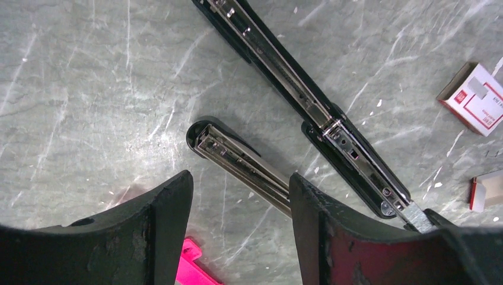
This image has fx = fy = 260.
Tool tip moves 2in along its heading. Still short of the small red-and-white box at (470,96) afterwards? Answer in JSON.
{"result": true}
which way to nudge the arm for the small red-and-white box at (470,96), left or right
Answer in JSON.
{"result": "right"}
